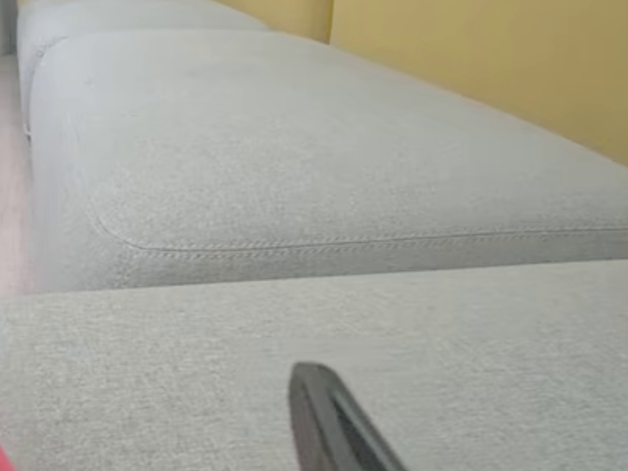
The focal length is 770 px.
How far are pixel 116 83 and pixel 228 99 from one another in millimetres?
197

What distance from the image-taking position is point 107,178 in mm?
684

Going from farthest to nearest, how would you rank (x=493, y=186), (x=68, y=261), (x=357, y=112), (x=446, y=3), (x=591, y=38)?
(x=446, y=3) → (x=591, y=38) → (x=357, y=112) → (x=493, y=186) → (x=68, y=261)

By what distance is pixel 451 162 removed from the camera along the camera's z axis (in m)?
0.73

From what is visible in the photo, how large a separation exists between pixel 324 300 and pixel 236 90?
1.888 ft

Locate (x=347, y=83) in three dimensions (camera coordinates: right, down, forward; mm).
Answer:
(38, -189, 1038)

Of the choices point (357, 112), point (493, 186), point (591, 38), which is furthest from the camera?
point (591, 38)

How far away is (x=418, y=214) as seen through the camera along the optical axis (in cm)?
65.1

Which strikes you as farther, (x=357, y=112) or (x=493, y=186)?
(x=357, y=112)

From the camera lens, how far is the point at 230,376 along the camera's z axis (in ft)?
1.03

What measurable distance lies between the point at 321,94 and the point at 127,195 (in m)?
0.35

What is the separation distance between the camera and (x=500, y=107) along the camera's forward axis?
1109 mm

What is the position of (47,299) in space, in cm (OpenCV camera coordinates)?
(-13.6, 3.2, 38.1)

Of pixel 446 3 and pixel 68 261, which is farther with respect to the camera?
pixel 446 3

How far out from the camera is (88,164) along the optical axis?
73.4cm

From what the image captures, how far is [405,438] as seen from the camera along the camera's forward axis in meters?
0.28

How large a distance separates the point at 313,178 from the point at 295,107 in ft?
0.68

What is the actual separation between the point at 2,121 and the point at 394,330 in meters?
2.08

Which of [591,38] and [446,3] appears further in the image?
[446,3]

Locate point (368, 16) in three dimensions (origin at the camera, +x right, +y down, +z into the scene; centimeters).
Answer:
(8.9, -39.2, 150.2)

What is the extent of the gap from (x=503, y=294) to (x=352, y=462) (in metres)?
0.35

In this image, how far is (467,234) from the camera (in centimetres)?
65.1

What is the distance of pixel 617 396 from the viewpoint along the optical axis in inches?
12.92
